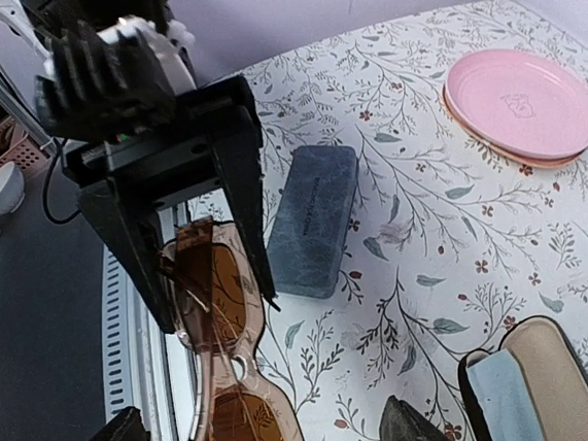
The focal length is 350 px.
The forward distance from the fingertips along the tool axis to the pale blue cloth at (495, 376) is 83 mm.
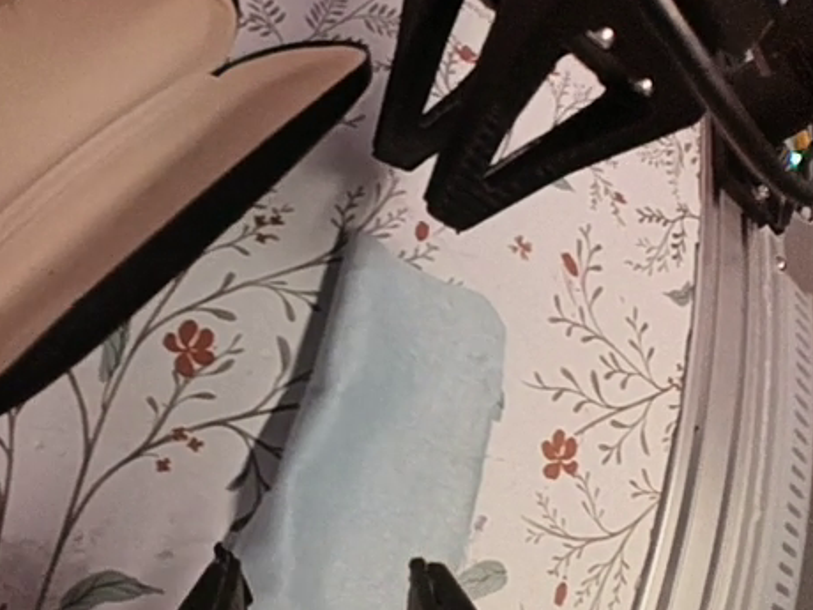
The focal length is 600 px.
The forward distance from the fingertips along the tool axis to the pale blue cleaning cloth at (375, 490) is 64 mm.
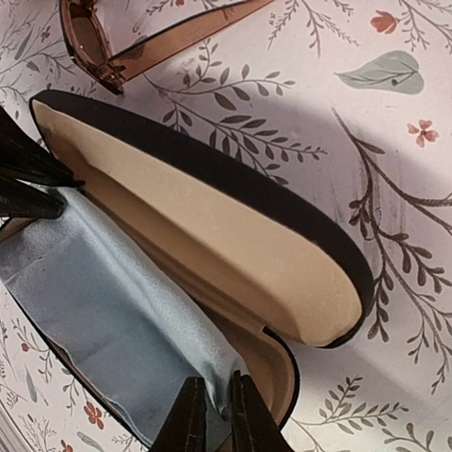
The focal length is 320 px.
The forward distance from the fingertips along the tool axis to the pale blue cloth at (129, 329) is 26 mm.
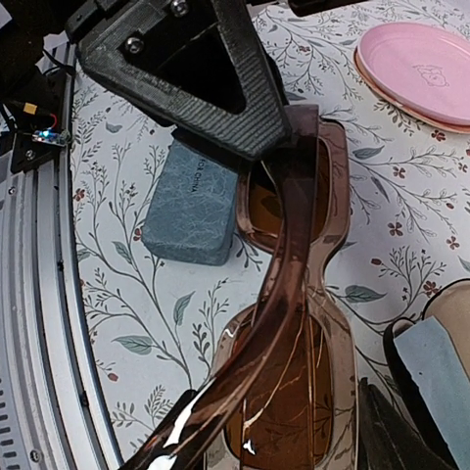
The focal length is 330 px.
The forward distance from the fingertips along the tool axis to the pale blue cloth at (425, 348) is 85 mm.
